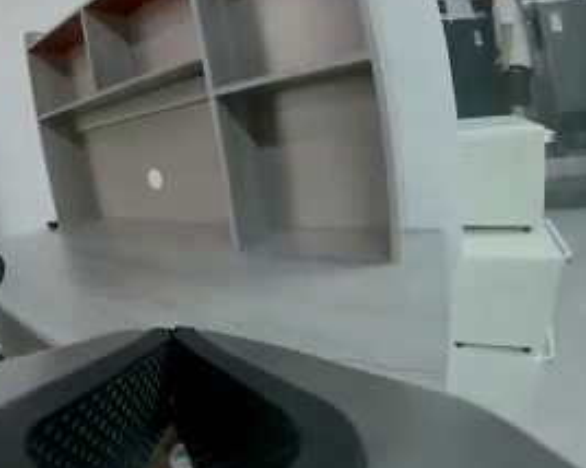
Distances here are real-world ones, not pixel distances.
> distance from the spot at pixel [285, 274] to the spot at pixel [324, 283]? Reply in plain English.
The direct distance between the spot at pixel [285, 274] and the spot at pixel [324, 283] works out to 60 millimeters.
> distance from the spot at pixel [95, 176] to the spot at pixel [423, 191]? Reply in plain English.
The direct distance between the spot at pixel [95, 176] and the spot at pixel [423, 191] works out to 838 millimeters.
> distance from the spot at pixel [250, 237] to the spot at pixel [458, 265]? Reply in plain English.
The direct distance between the spot at pixel [250, 237] and the spot at pixel [458, 265] works out to 350 millimeters.
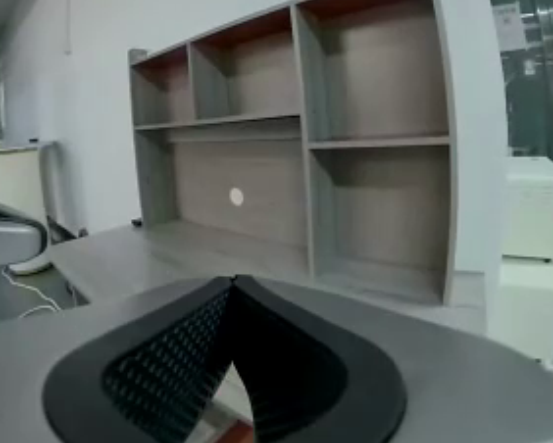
> distance from the spot at pixel [408, 269] to the spot at pixel [473, 104]? Reply in plain English.
The direct distance between the spot at pixel [408, 269] and the spot at pixel [473, 104] works out to 340 millimeters.
> distance from the spot at pixel [202, 136] to the spot at pixel [81, 202]? Reply in plain English.
The direct distance between the spot at pixel [202, 136] and the spot at pixel [81, 202] works out to 1162 millimeters.
> distance from the spot at pixel [463, 191] to the spot at pixel [432, 61]? Reply in plain English.
The direct distance between the spot at pixel [463, 191] and the spot at pixel [432, 61] works out to 249 millimeters.
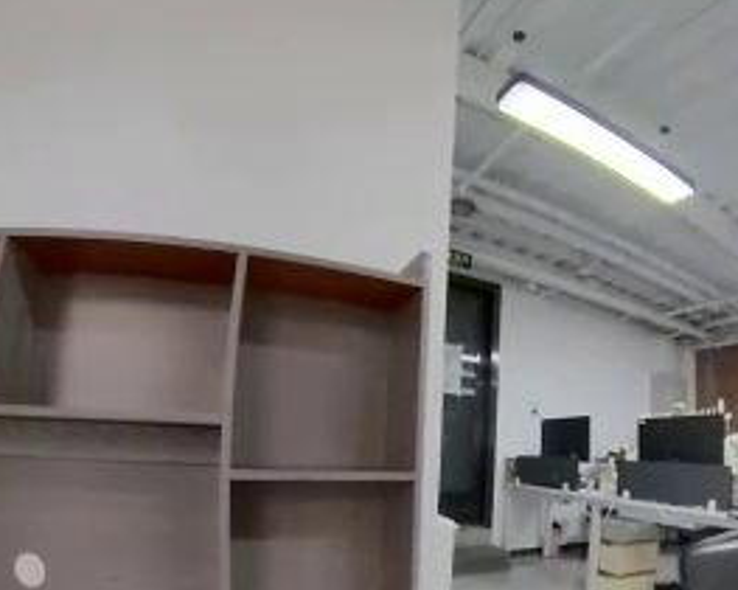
> distance from the spot at pixel [646, 231] to the spot at pixel [346, 80]? Reply in plain English.
The direct distance between the spot at pixel [646, 231] and the spot at pixel [346, 80] works out to 3221 millimeters.
> distance from the spot at pixel [700, 245] to the spot at pixel [528, 299]? Reply in plain English.
The direct distance between the spot at pixel [700, 245] and the spot at pixel [528, 299] works out to 1663 millimeters.
> distance from the spot at pixel [613, 71] to the spot at pixel [245, 363]? Reply in plain English.
The direct distance between the spot at pixel [613, 71] and the spot at pixel [245, 363] works out to 2263 millimeters.
